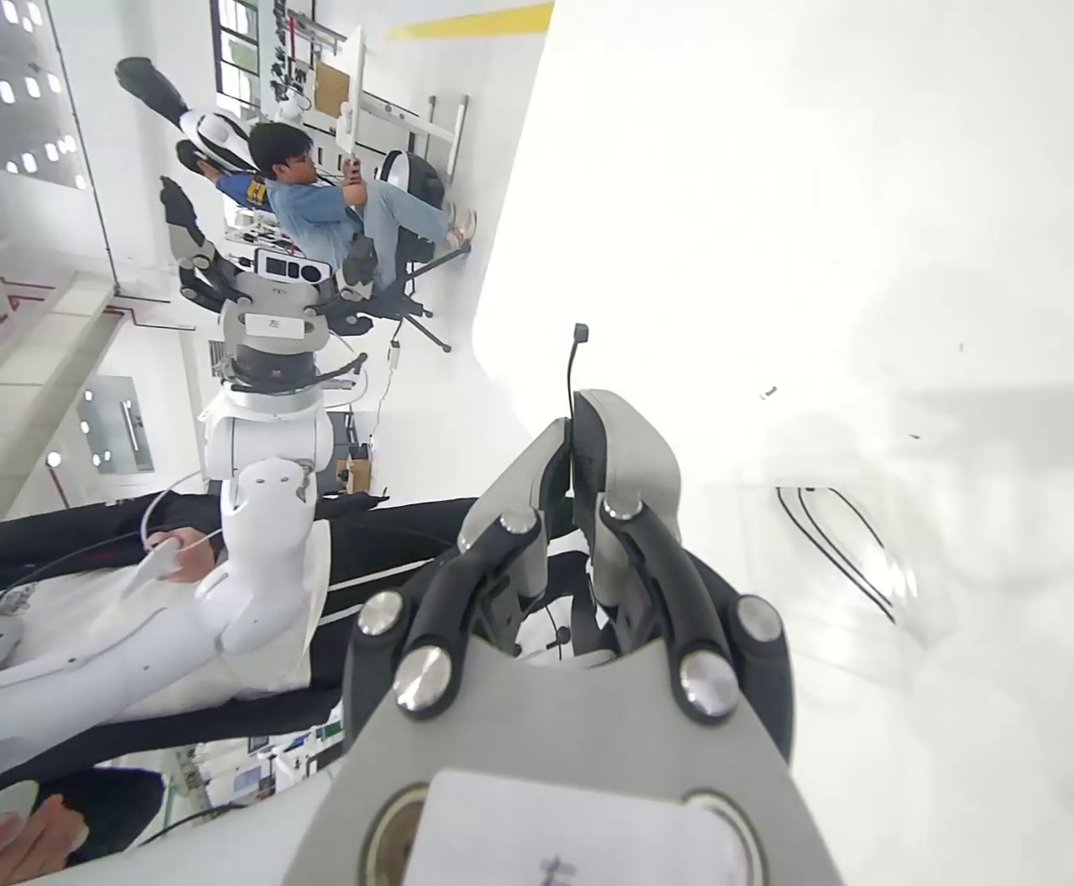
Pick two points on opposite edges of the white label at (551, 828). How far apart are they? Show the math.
True size: about 3.9 cm
Edges: (418, 828), (749, 828)
Size in pixels = 749 - 418 = 331 px
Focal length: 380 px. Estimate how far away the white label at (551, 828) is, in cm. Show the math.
Distance = focal length * true size / size in pixels = 380 * 3.9 / 331 = 4.5 cm
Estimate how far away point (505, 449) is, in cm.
198.8
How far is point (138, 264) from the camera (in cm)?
464.6
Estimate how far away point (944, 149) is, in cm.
18.2
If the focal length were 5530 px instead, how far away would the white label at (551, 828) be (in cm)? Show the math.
Distance = focal length * true size / size in pixels = 5530 * 3.9 / 331 = 65.2 cm
